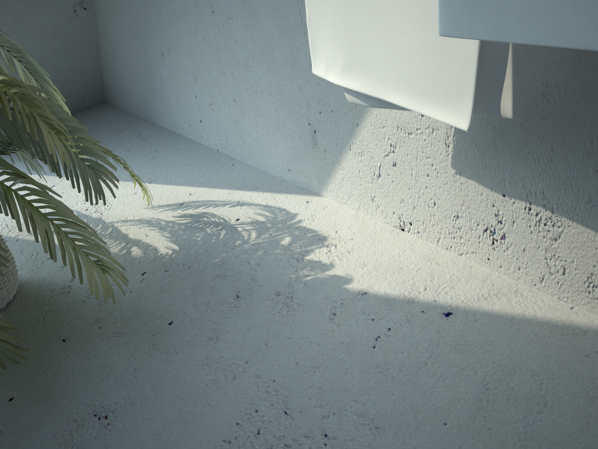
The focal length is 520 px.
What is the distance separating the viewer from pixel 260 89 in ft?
5.58

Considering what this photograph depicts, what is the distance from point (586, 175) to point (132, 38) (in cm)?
199

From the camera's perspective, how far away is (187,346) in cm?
124

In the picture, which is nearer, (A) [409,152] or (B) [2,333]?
(B) [2,333]

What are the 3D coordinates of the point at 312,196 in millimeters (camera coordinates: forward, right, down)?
(1726, 46, -94)

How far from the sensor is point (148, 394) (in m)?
1.13

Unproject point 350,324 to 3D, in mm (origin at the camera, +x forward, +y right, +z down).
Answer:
(1206, 119, 232)

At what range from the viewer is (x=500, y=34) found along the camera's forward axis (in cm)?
55

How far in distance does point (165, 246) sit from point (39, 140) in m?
0.52

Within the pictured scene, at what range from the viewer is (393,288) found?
1282mm

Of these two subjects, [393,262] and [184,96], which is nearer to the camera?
[393,262]

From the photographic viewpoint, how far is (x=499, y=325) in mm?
1128

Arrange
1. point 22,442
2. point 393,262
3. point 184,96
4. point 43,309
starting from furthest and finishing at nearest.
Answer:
point 184,96, point 43,309, point 393,262, point 22,442

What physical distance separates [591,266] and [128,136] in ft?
6.84

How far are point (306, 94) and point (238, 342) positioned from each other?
2.45ft

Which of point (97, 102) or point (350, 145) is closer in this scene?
point (350, 145)

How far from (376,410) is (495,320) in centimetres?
35

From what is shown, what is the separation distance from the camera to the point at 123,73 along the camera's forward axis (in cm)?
260

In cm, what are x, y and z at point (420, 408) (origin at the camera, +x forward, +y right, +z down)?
(99, 23, 35)

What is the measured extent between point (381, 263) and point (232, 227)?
0.52m

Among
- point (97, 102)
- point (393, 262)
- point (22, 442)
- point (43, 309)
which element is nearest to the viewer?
point (22, 442)

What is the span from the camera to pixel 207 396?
110 cm

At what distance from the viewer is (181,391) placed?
44.2 inches
